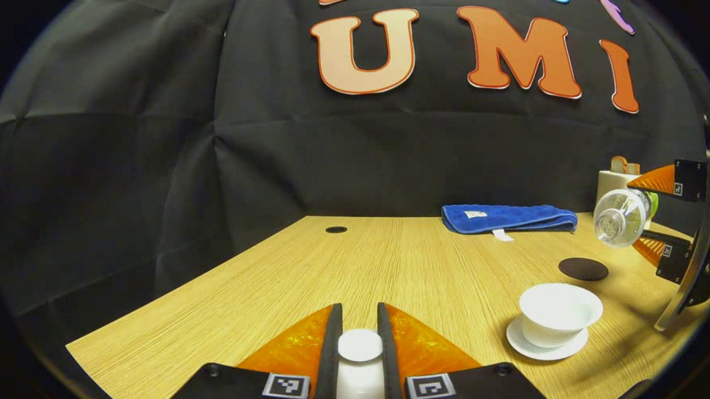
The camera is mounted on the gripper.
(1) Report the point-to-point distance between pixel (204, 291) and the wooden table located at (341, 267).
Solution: Roughly 23.5 centimeters.
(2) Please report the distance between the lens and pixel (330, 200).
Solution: Roughly 76.8 centimeters.
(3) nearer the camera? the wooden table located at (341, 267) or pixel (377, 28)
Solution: The wooden table located at (341, 267).
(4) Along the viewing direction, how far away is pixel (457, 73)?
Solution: Roughly 55.7 centimeters.
